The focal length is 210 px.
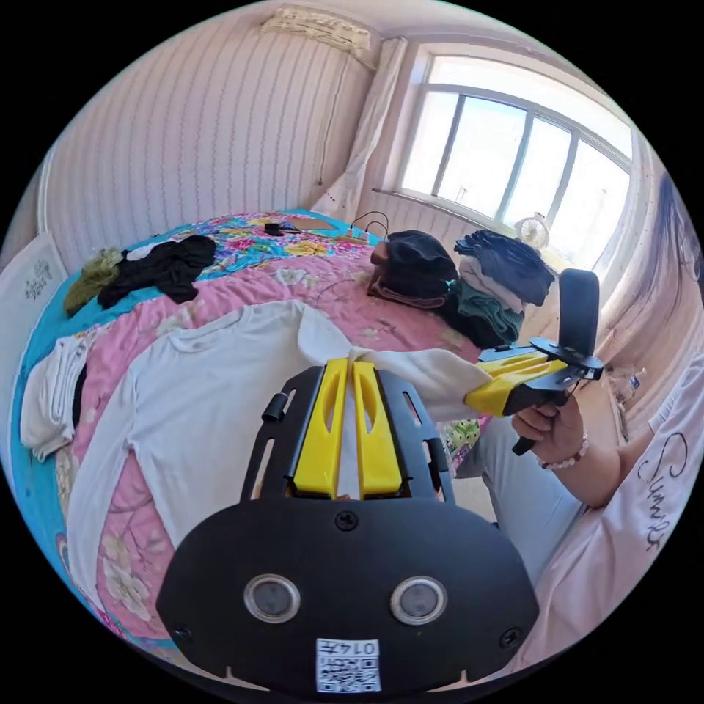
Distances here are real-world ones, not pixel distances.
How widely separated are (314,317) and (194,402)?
421 mm

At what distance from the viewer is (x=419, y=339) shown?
0.666 metres

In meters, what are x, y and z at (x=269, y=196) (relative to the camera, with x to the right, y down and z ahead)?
(-0.882, -1.663, 1.621)

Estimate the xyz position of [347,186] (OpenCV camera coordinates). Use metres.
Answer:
(-0.092, -1.930, 1.847)

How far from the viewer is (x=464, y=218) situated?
57.58 inches

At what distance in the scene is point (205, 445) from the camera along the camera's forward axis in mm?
307

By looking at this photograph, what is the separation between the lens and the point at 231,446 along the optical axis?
1.058ft

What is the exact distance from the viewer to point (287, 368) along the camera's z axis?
492 mm

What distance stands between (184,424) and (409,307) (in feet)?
2.704

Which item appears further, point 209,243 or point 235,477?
point 209,243

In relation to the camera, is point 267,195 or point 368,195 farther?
point 368,195

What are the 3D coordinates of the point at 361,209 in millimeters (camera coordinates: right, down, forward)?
(70, -1819, 2140)

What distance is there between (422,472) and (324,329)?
0.578m

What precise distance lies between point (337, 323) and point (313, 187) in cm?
221.0

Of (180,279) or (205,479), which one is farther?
(180,279)

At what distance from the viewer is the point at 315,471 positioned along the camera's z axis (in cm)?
6.3

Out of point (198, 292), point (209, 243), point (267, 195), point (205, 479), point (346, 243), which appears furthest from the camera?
point (267, 195)

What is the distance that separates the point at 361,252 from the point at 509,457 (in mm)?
1280

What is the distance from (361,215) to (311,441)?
9.049 feet

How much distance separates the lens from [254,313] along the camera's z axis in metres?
0.597

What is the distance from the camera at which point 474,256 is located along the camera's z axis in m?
0.633

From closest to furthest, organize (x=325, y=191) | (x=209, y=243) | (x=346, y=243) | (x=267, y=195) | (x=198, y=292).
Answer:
(x=198, y=292), (x=209, y=243), (x=346, y=243), (x=267, y=195), (x=325, y=191)

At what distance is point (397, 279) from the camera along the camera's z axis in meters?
0.777
